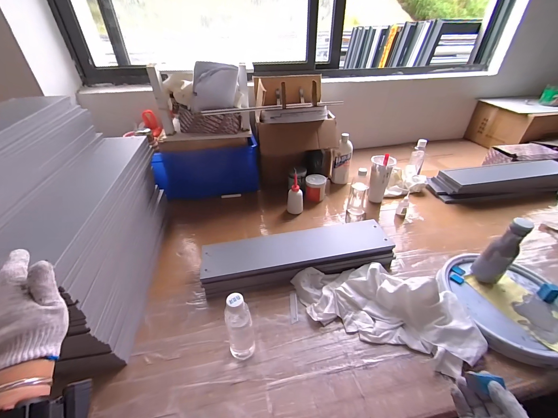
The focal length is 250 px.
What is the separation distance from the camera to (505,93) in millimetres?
1731

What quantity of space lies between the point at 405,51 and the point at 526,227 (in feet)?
6.594

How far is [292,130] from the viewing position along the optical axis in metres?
1.137

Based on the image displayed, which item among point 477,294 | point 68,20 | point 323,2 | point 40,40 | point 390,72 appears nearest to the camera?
point 477,294

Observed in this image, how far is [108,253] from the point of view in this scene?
52.0cm

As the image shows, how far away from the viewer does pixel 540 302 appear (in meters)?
0.655

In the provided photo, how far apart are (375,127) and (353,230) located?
130.0cm

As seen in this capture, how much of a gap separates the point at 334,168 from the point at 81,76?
122.9 cm

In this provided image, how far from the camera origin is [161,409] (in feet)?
1.614

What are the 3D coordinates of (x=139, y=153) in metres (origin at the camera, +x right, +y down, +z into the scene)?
(-0.396, -0.156, 0.713)

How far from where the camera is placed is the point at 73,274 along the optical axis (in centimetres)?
39.8

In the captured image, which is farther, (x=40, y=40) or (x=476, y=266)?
(x=40, y=40)

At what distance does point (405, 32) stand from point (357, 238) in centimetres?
203.2

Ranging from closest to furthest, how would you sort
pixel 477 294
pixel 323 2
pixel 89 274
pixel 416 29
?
pixel 89 274 → pixel 477 294 → pixel 323 2 → pixel 416 29

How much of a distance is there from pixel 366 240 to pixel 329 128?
52.7 cm

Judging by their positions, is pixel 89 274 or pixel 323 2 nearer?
pixel 89 274

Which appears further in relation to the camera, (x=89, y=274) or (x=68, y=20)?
(x=68, y=20)

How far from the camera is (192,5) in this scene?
1147 millimetres

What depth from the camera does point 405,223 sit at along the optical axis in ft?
3.426

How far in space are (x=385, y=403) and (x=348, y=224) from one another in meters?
0.527

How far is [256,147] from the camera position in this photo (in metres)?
1.083

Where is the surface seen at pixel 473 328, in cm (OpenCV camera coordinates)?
(45.2, 27.6, 58.0)

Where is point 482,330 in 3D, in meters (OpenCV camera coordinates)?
(0.475, 0.283, 0.584)
